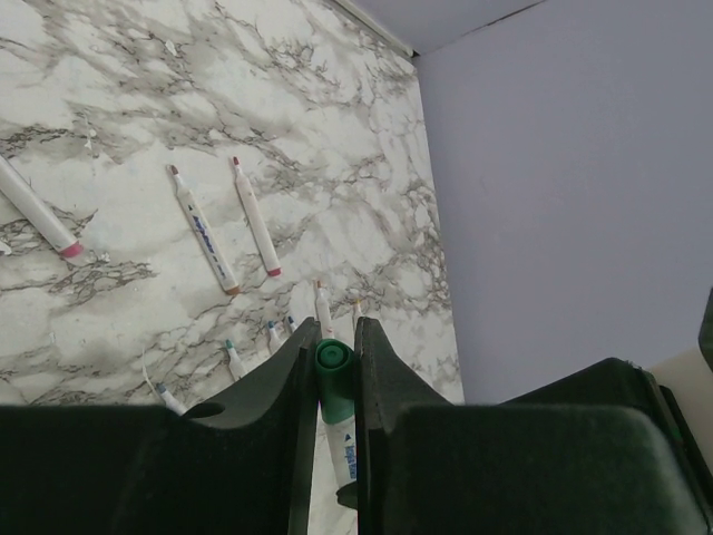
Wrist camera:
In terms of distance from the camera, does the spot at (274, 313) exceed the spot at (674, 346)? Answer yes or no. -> No
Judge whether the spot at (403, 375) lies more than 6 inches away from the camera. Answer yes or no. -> No
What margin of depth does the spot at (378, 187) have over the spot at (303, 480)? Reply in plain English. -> by 20.5 inches
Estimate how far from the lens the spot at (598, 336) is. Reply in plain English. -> About 27.3 inches from the camera.
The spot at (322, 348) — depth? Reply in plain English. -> It's roughly 4.9 inches from the lens.
